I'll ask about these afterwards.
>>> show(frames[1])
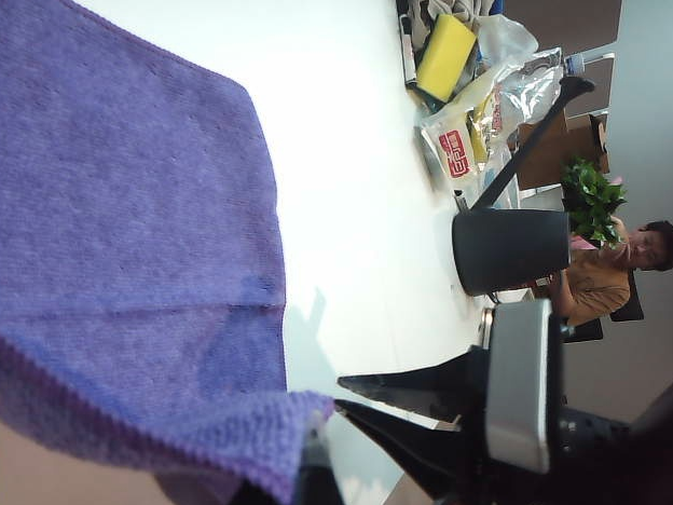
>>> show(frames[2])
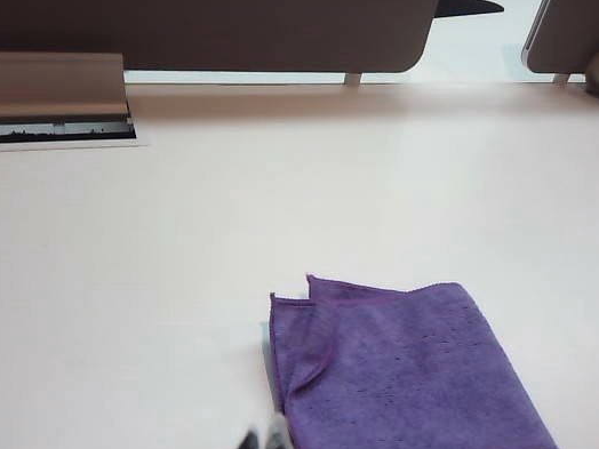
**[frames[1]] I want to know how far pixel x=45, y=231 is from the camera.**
approximately 21.5 centimetres

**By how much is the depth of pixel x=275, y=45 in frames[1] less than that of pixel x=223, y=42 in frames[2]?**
24.2 centimetres

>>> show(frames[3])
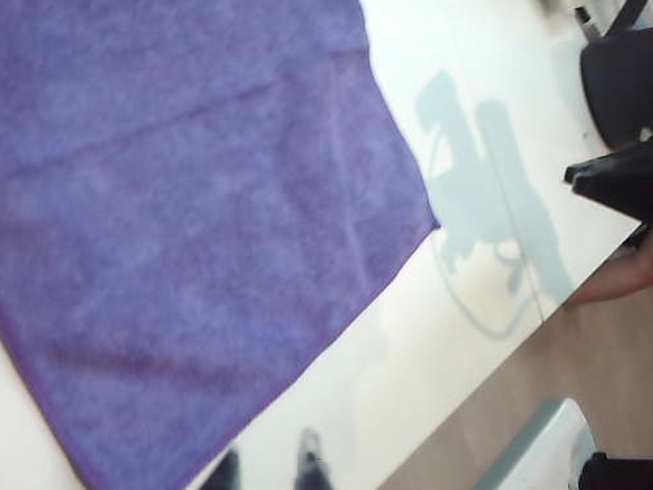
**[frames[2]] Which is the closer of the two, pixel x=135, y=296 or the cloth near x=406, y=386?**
the cloth near x=406, y=386

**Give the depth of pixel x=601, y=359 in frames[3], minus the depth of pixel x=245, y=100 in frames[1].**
214.3 centimetres

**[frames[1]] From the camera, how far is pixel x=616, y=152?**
approximately 266.1 centimetres

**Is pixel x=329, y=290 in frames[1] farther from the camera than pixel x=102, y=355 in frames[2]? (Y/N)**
Y

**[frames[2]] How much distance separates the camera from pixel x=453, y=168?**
approximately 59.6 centimetres

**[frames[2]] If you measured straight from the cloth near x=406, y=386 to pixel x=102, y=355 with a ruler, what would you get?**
approximately 19.4 centimetres

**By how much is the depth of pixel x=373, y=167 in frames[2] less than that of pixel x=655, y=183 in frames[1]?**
204.4 centimetres

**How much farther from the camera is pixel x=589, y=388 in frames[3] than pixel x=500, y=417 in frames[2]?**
204.1 centimetres

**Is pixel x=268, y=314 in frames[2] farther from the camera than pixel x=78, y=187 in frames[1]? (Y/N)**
Y

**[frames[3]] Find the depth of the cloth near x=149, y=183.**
approximately 26.4 centimetres

